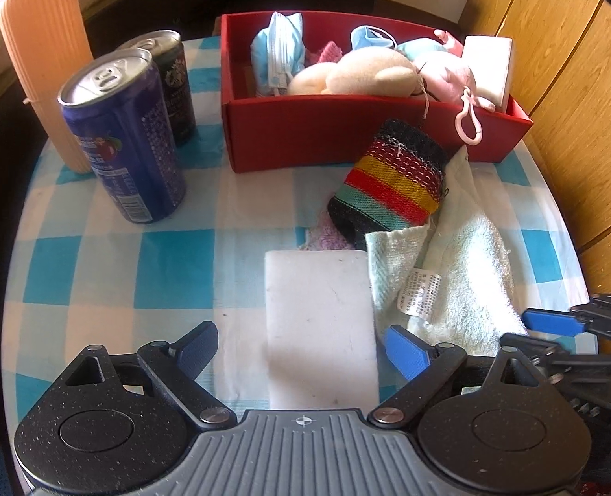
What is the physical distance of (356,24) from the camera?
0.853 ft

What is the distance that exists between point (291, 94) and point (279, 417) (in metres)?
0.212

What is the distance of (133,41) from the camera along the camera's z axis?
0.500 ft

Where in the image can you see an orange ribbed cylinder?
[48,74]

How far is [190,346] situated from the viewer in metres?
0.102

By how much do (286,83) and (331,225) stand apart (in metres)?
0.133

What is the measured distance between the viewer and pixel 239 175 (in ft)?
0.703

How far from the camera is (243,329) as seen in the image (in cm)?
16.6

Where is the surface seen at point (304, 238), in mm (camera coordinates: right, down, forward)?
(-1, -6, 197)

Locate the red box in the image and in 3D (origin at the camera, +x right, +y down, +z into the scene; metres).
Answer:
[344, 129], at (0.027, -0.083, 0.193)

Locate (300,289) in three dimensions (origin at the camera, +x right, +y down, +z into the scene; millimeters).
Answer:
(-3, 20, 144)

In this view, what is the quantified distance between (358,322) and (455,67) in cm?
21.8

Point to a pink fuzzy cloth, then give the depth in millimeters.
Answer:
(324, 235), 194 millimeters

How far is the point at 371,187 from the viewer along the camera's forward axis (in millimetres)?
170

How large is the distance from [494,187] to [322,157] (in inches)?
7.00

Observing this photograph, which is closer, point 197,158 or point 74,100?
point 74,100

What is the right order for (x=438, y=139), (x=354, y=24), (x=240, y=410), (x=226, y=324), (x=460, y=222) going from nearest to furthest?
1. (x=240, y=410)
2. (x=226, y=324)
3. (x=460, y=222)
4. (x=438, y=139)
5. (x=354, y=24)

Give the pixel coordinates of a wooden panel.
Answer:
(572, 113)

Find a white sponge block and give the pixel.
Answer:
[320,326]

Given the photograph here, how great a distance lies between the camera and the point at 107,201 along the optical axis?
19.1 cm

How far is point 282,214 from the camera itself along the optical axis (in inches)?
8.00

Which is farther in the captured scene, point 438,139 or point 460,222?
point 438,139
